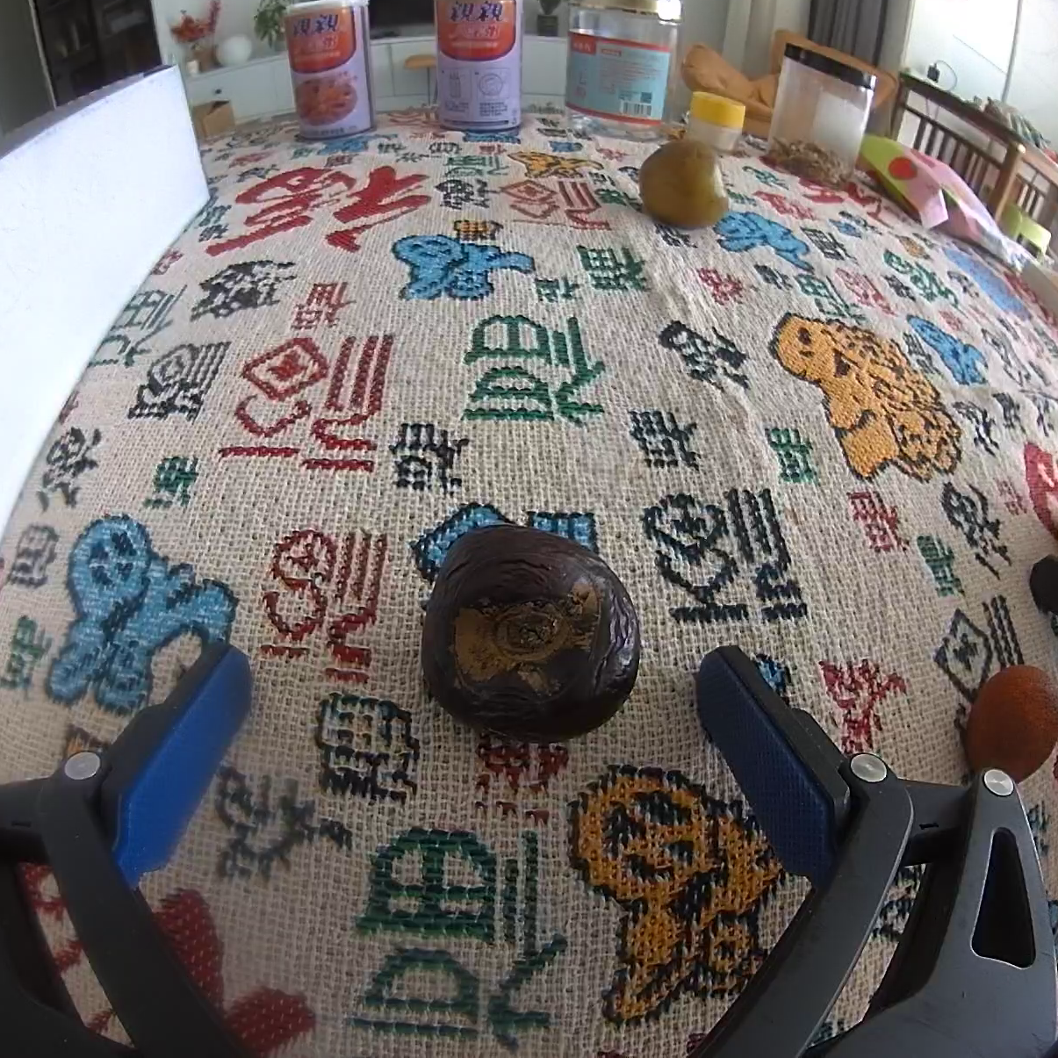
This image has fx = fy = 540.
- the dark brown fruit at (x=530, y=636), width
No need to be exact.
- 39 mm.
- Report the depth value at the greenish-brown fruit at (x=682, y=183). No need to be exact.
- 210 mm.
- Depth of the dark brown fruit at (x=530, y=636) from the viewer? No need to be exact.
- 89 mm.
